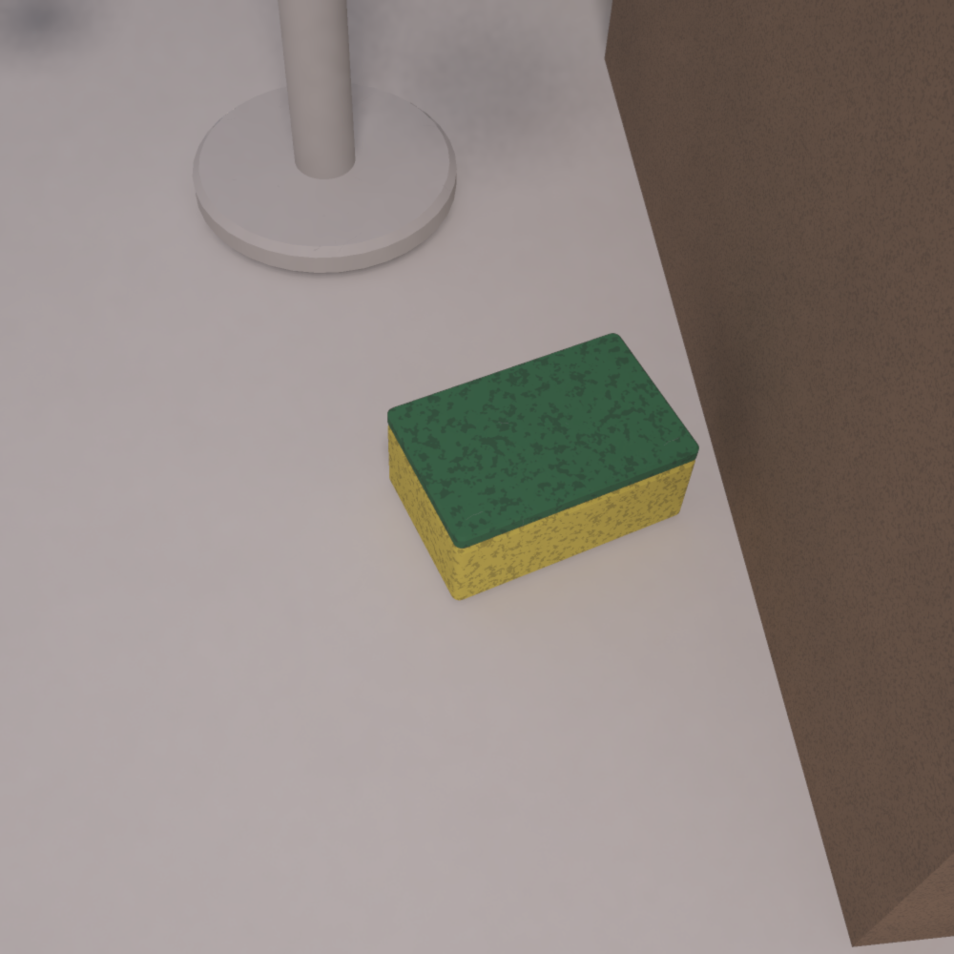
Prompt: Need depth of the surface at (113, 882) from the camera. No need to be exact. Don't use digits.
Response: thirty-four centimetres

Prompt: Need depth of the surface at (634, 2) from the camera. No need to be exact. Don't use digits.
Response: fifty centimetres

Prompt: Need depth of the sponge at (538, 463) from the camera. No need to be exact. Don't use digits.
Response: thirty-eight centimetres

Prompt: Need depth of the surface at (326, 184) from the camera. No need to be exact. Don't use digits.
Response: forty-eight centimetres

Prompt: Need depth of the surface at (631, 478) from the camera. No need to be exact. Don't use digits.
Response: thirty-eight centimetres

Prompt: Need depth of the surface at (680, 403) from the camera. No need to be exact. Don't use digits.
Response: forty-four centimetres

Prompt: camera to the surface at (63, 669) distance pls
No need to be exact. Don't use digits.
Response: thirty-seven centimetres

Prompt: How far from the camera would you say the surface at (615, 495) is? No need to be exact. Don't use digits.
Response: thirty-eight centimetres

